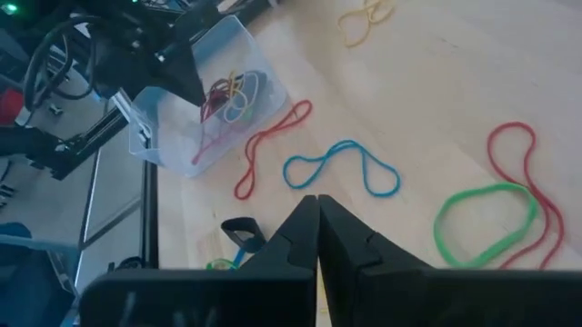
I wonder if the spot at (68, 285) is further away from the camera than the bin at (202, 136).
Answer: Yes
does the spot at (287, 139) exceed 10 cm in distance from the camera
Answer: Yes
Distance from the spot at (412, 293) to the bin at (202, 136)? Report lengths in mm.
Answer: Straight line: 359 mm.
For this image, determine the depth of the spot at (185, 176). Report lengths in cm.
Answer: About 40.2 cm.
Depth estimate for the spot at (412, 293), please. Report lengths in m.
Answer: It's about 0.043 m away.
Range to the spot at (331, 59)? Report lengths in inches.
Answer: Close to 14.5 in.
